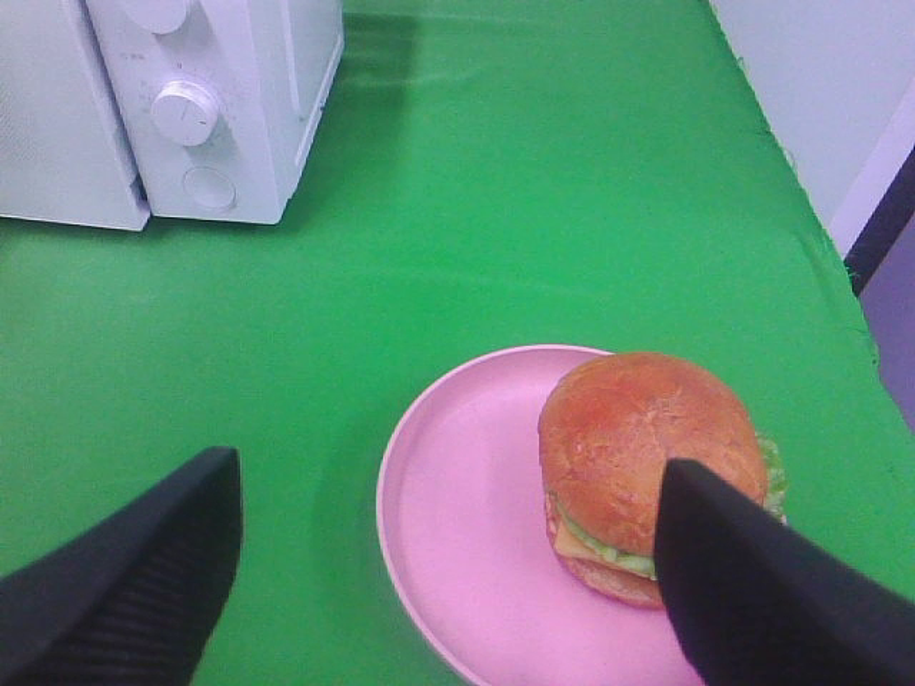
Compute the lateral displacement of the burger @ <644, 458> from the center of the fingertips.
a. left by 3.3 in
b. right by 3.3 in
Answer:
b
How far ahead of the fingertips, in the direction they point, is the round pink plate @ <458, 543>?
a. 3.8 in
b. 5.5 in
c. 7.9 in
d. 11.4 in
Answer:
c
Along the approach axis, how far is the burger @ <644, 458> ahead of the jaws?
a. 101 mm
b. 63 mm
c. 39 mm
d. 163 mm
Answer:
d
